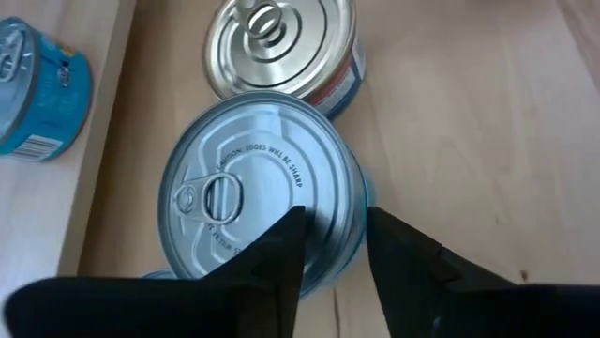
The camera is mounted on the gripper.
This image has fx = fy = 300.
camera to the gold-lidded can at 280,42 distance pls
Roughly 133 mm
What depth would a depth sensor at the camera report for the spot at 400,242?
Roughly 77 mm
How far is the spot at 294,89 from me, looking through this camera?
Roughly 129 mm
What is the distance between the camera and the silver-lidded can at 262,192?
Roughly 112 mm
